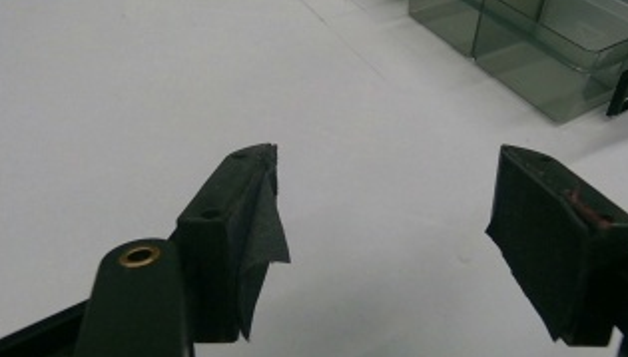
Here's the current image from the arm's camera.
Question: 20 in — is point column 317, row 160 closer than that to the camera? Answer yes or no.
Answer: Yes.

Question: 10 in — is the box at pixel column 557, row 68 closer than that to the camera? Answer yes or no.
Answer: Yes.

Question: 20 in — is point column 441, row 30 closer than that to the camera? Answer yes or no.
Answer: Yes.

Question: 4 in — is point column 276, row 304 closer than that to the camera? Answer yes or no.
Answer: No.

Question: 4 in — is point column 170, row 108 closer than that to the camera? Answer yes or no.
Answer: No.

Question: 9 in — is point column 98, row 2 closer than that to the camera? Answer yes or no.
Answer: No.

